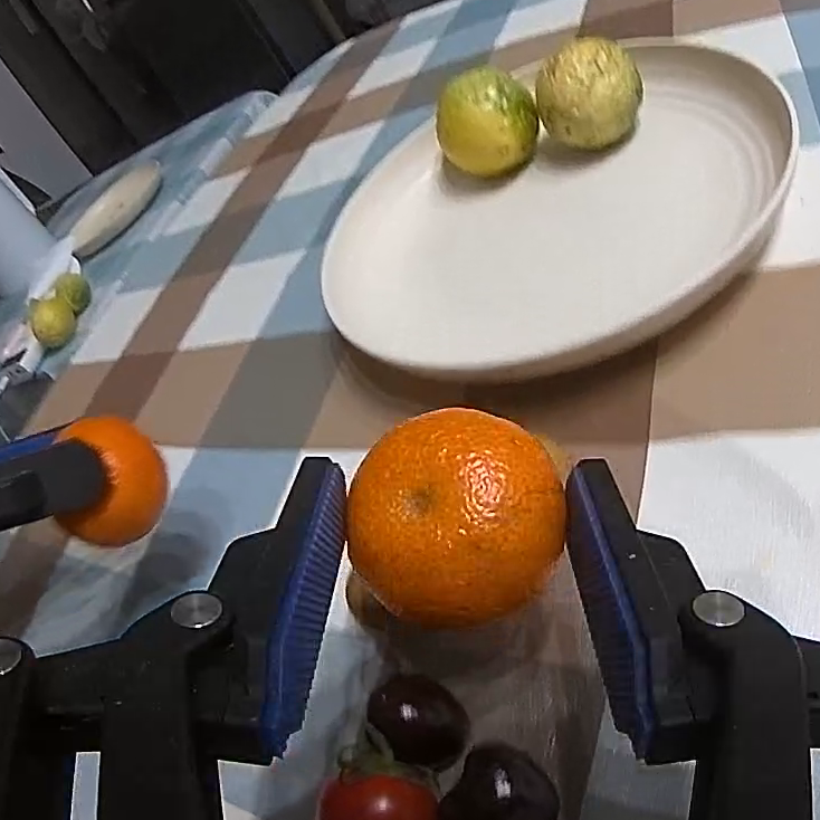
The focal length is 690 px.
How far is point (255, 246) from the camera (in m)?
0.410
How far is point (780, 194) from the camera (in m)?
0.194
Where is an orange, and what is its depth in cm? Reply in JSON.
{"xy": [455, 501], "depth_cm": 11.6}
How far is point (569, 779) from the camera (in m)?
0.133
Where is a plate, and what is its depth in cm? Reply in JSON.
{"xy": [573, 259], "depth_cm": 25.8}
